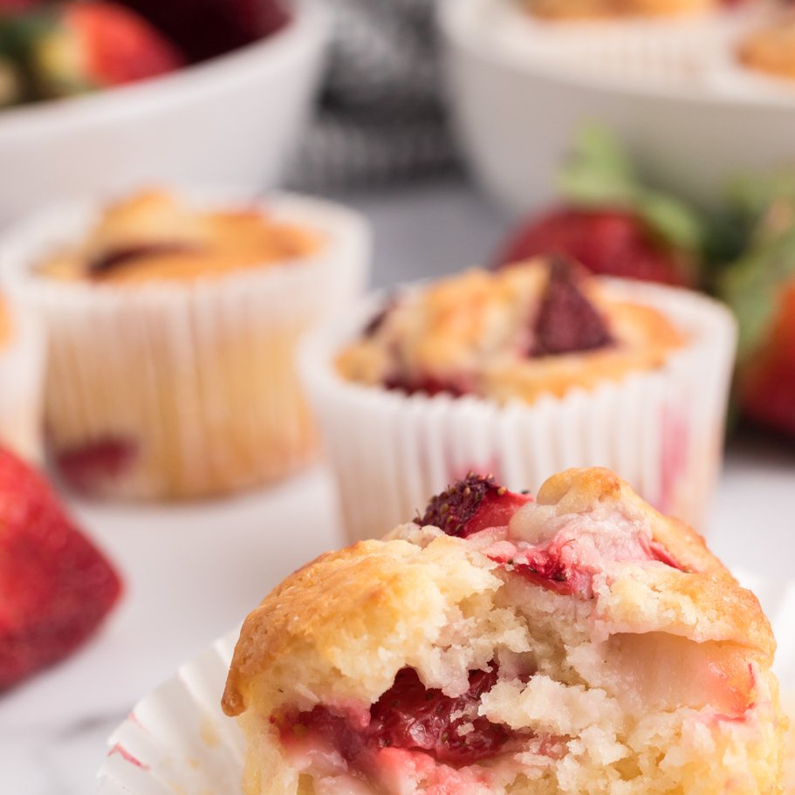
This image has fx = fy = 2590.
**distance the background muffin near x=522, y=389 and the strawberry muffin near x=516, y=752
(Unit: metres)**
Approximately 0.104 m

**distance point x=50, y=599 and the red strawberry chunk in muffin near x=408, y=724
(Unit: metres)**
Approximately 0.107 m

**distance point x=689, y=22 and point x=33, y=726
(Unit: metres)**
Approximately 0.224 m

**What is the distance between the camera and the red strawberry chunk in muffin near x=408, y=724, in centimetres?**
Approximately 30.6 cm

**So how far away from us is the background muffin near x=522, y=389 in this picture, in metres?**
Approximately 0.398 m

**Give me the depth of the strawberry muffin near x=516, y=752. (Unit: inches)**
Approximately 12.1 in

